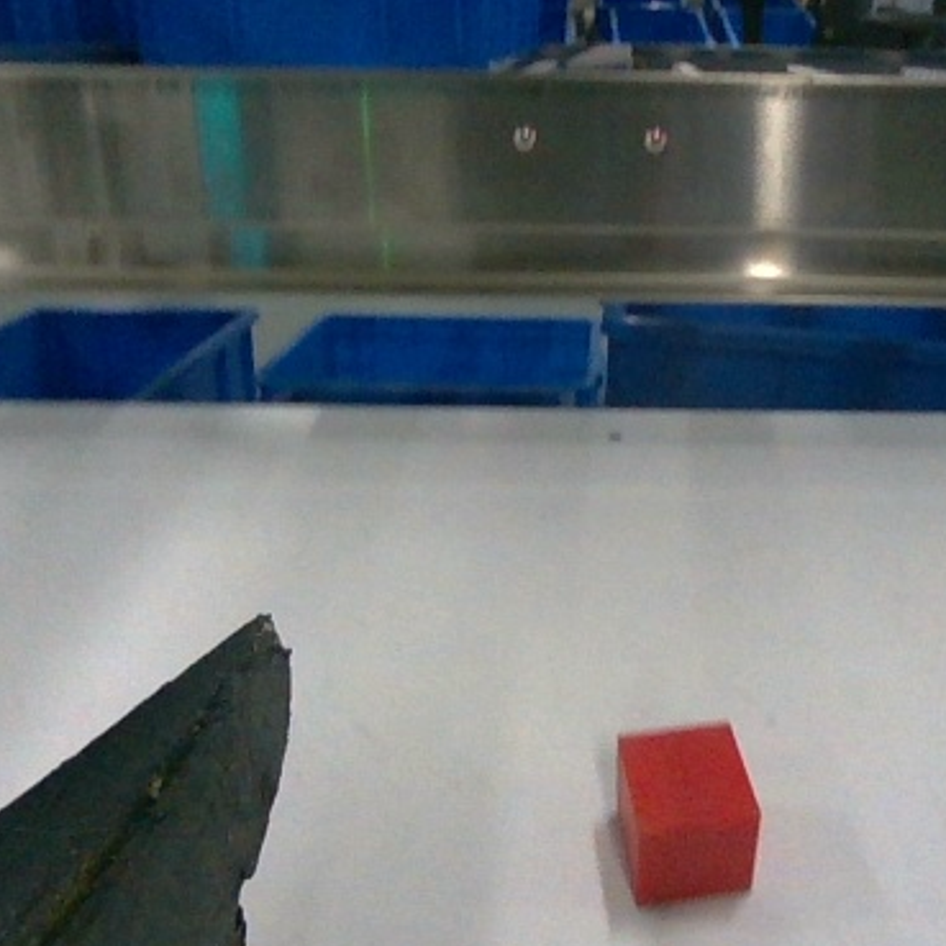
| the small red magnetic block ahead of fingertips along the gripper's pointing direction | 12 cm |
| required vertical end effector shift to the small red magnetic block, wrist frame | down 16 cm |
